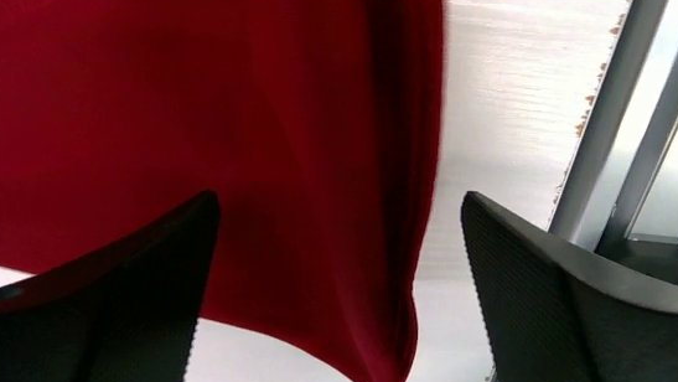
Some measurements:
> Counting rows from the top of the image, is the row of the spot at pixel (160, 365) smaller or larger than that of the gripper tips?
larger
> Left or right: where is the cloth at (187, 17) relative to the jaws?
left
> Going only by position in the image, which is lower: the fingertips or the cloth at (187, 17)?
the fingertips
